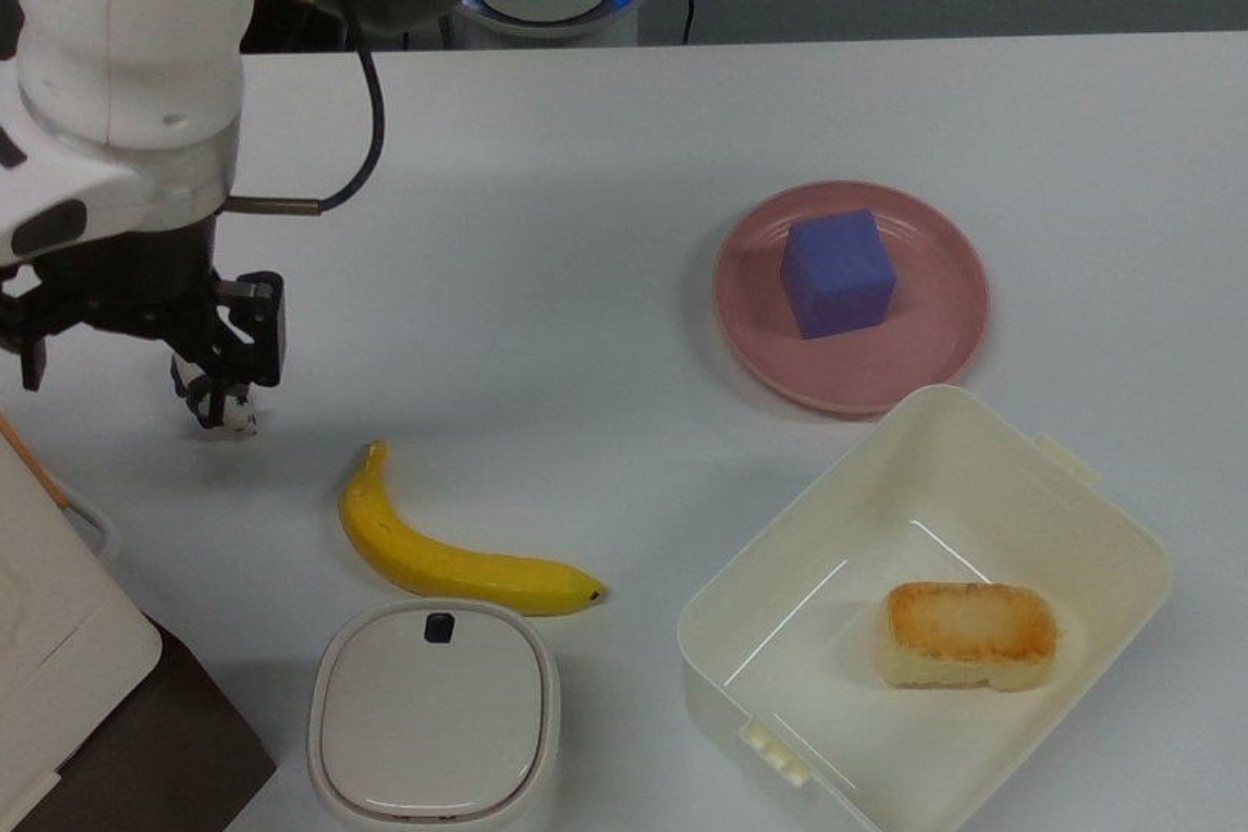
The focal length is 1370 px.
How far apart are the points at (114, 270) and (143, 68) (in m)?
0.121
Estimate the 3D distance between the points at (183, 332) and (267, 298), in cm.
4.5
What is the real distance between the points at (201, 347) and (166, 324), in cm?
2.5
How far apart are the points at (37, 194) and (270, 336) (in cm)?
15.5
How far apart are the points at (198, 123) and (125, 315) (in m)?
0.155
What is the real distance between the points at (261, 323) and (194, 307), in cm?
3.2
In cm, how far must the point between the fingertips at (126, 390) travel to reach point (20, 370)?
5.2
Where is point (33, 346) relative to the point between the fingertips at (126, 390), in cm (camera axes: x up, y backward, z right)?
1.7, 4.3, -3.1
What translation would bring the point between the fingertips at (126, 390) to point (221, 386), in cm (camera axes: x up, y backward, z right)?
0.0, 2.4, 5.8
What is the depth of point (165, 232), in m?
0.596
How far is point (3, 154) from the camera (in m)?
0.536
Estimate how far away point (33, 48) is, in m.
0.520
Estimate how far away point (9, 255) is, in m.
0.543
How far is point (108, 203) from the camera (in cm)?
55.2
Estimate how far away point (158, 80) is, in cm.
51.6
